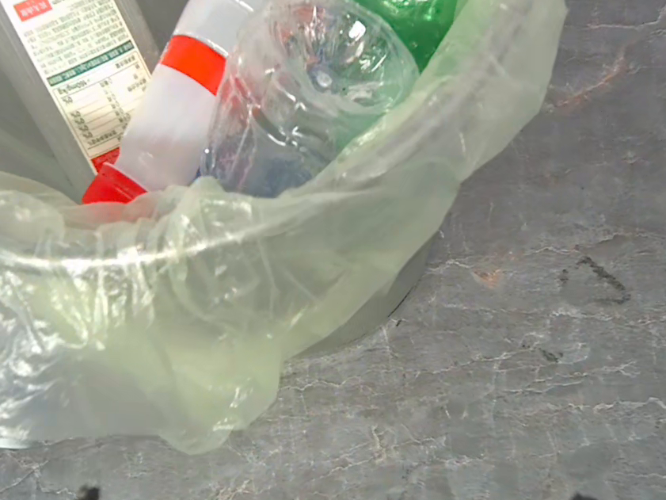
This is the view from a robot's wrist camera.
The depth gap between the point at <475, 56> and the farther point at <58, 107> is 3 inches.
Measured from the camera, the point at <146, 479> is 15 inches away.
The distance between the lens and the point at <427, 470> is 15 inches.
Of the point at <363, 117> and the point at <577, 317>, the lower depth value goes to the point at <363, 117>.
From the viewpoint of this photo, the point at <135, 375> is 6 inches away.
